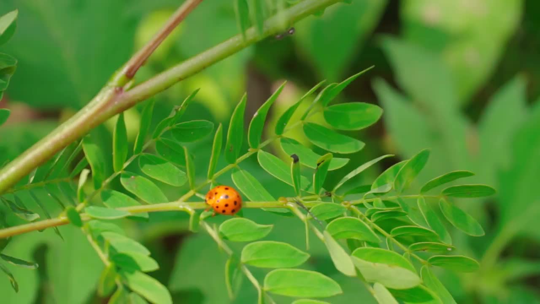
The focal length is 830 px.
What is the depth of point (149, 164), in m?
0.157
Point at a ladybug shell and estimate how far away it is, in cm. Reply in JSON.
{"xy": [224, 200], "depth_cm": 15.3}
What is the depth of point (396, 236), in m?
0.153
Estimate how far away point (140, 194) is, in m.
0.155
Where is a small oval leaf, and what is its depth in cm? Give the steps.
Position in the image: (300, 283)
Edge pixels: (264, 280), (341, 288)
Span in pixels = √((341 - 264)² + (288 - 280)²) = 77 px
Physical span ≈ 1.3 cm
Depth = focal length × physical span / span in pixels = 830 × 1.3 / 77 = 14.0 cm
